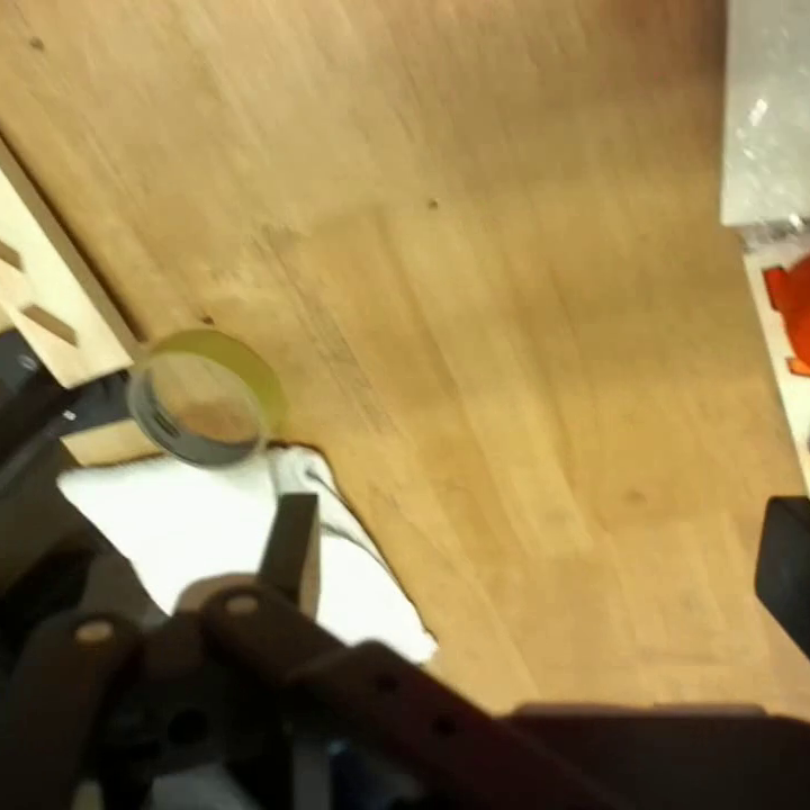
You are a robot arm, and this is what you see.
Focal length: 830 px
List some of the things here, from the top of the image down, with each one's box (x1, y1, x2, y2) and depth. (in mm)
1. clear tape roll: [127, 330, 286, 468]; 443 mm
2. white cloth: [58, 447, 436, 664]; 525 mm

